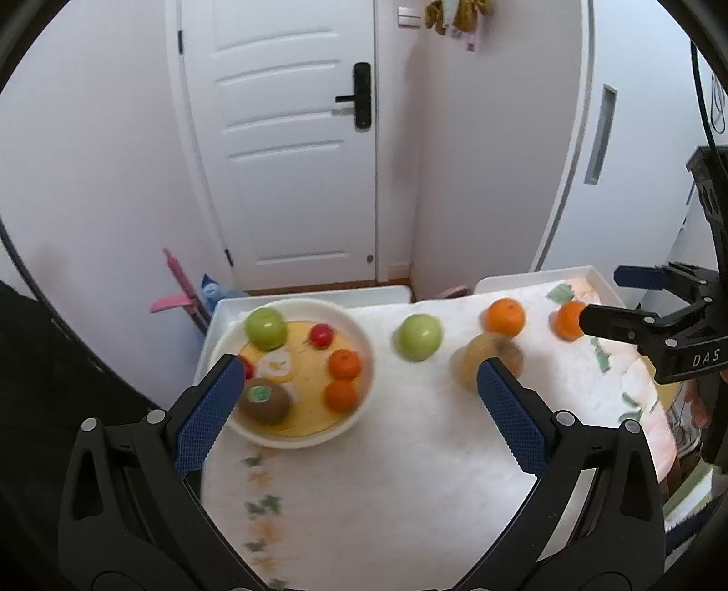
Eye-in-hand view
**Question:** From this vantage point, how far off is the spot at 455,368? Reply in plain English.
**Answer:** Looking through the camera, the spot at 455,368 is about 318mm away.

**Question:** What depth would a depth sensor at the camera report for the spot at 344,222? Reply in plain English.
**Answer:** Seen from the camera, the spot at 344,222 lies at a depth of 1278mm.

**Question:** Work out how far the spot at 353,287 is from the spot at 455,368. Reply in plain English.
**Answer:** Between the spot at 353,287 and the spot at 455,368, the distance is 1207mm.

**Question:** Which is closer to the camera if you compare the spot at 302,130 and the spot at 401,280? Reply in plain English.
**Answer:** Between the spot at 302,130 and the spot at 401,280, the lens is nearest to the spot at 302,130.

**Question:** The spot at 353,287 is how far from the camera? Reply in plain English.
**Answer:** The spot at 353,287 is at a depth of 1512mm.

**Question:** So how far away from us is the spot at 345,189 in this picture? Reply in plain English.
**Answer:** The range from the camera to the spot at 345,189 is 1166mm.

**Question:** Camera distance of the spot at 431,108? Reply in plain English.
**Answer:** From the look of it, the spot at 431,108 is 871mm from the camera.

